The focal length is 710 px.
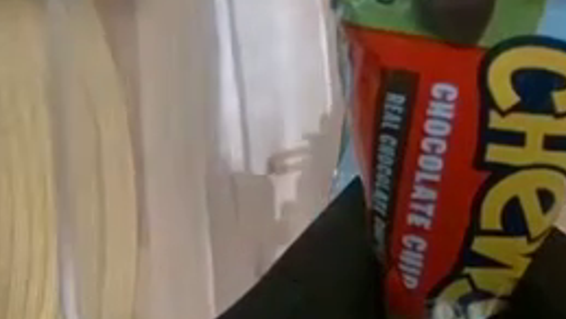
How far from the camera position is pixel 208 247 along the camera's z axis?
0.218m

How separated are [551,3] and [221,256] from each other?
0.167 metres

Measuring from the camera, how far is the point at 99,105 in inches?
8.71

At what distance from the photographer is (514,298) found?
7.2cm

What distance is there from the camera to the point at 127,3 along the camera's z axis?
221 mm

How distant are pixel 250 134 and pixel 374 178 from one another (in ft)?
0.478

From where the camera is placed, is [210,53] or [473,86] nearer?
[473,86]

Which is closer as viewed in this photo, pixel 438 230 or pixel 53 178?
pixel 438 230

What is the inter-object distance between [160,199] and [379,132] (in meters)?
0.157

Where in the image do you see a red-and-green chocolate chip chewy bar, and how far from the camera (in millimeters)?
(479, 158), 66 millimeters

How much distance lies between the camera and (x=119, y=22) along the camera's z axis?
0.725 ft

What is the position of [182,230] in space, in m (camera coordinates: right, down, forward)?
(-0.029, 0.021, 0.219)

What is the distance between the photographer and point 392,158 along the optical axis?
0.229ft

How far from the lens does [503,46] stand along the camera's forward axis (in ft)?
0.207

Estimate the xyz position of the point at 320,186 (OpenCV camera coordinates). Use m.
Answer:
(0.012, 0.008, 0.215)

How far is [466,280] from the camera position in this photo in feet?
0.234
